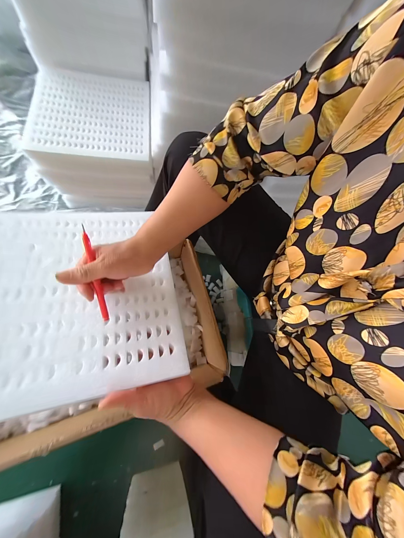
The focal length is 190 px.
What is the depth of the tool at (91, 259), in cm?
26.9
